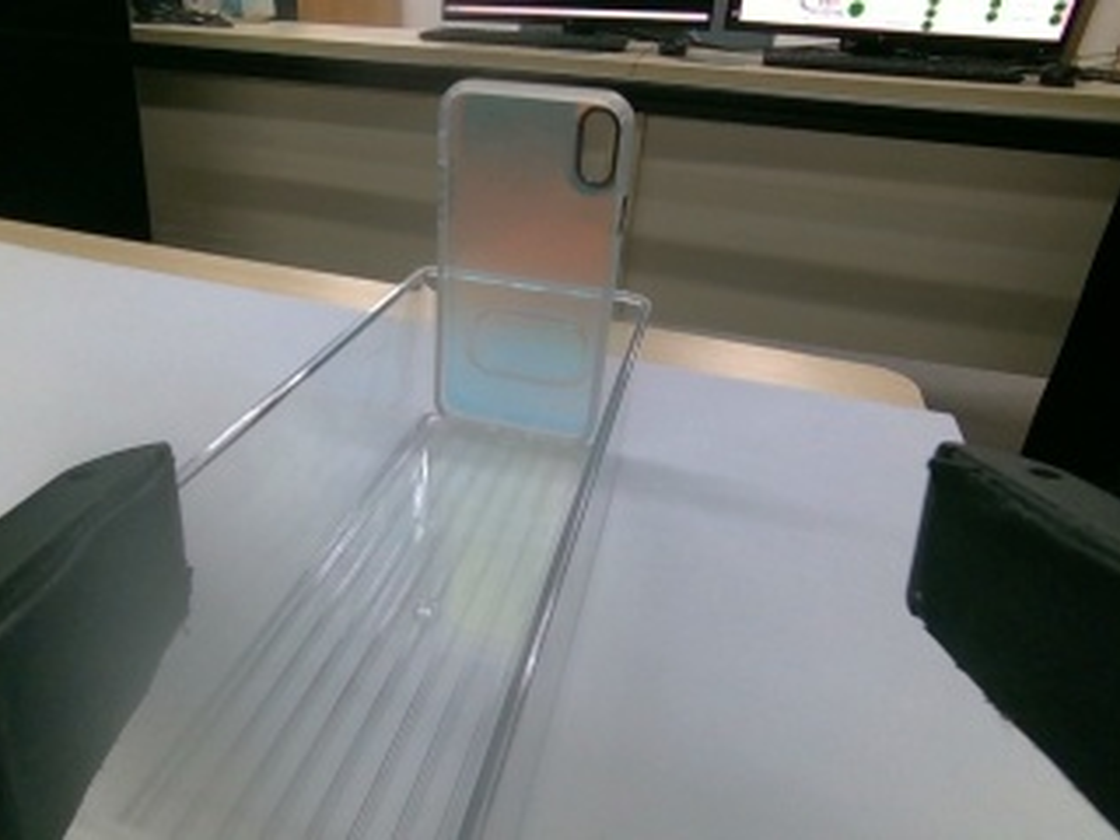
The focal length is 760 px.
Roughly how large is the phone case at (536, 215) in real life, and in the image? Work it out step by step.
Actual span ~ 14.1 cm
Opposite edges: (531, 427), (540, 84)
Apparent span = sqrt((540 - 531)**2 + (427 - 84)**2) = 343 px
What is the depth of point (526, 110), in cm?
27.8
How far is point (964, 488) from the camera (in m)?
0.082
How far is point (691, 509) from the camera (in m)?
0.304
